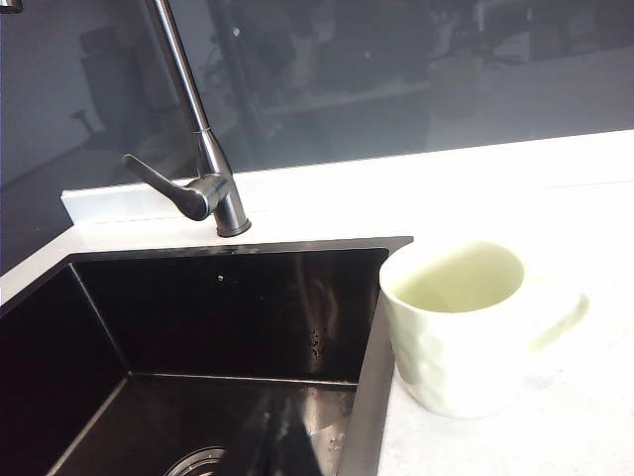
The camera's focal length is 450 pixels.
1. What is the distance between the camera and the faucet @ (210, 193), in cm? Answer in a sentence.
The estimated depth of the faucet @ (210, 193) from the camera is 54.4 centimetres.
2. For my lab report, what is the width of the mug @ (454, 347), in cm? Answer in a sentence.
In reality, the mug @ (454, 347) is 10.8 centimetres wide.
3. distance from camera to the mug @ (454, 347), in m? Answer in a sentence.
The z-distance from the camera to the mug @ (454, 347) is 0.256 metres.
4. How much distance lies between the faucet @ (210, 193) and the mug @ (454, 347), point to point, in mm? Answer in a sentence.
The faucet @ (210, 193) and the mug @ (454, 347) are 374 millimetres apart.
